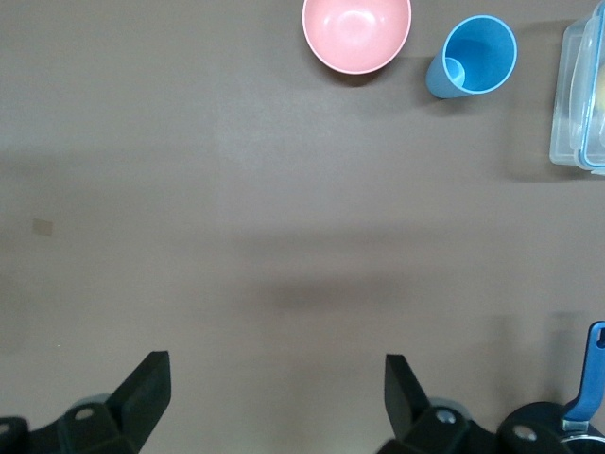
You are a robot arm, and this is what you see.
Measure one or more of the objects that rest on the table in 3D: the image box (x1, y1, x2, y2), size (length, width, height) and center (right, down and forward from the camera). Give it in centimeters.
blue plastic cup: [426, 15, 517, 98]; [8.6, 8.1, 10.5]; [20.0, -20.3, 45.9] cm

